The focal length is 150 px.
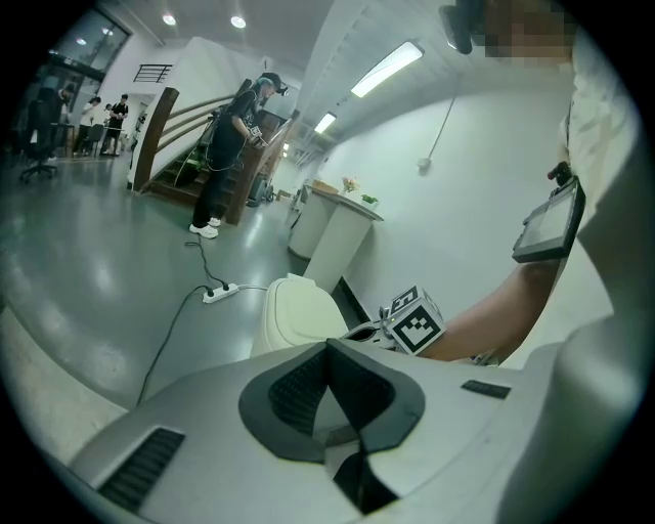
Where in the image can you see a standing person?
(230, 134)

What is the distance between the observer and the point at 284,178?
18.338 feet

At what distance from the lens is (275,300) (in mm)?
368

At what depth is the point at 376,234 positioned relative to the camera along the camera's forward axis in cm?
142.2

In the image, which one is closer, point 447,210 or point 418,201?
point 447,210

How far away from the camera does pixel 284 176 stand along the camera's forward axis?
5.56 metres

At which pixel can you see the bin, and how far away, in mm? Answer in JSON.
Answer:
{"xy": [298, 312], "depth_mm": 365}

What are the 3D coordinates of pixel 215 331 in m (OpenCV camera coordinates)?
(-0.550, 0.340, 0.609)

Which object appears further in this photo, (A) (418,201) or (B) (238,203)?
(B) (238,203)

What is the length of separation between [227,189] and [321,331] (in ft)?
7.59

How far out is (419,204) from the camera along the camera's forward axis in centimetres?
108.0

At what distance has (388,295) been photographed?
1.11m

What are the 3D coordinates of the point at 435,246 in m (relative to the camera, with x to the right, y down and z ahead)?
(0.697, -0.098, 0.893)

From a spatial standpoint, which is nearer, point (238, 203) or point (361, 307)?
point (361, 307)

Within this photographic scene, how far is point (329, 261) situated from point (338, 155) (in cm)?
322.5

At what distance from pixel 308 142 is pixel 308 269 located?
5452 millimetres

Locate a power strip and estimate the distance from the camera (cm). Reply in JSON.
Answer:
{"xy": [220, 294], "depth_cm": 77.3}

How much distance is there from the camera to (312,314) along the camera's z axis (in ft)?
1.25

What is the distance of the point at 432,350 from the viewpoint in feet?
0.67

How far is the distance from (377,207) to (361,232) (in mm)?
568
